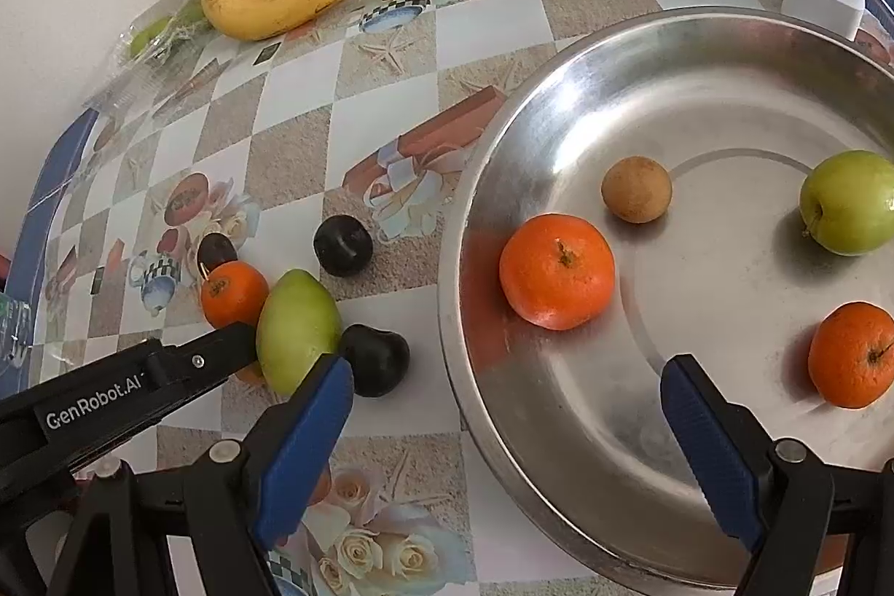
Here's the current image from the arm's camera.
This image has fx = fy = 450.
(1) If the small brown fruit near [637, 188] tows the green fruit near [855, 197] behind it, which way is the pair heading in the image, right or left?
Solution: left
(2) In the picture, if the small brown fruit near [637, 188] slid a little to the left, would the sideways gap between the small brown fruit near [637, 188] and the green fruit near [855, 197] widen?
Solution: yes
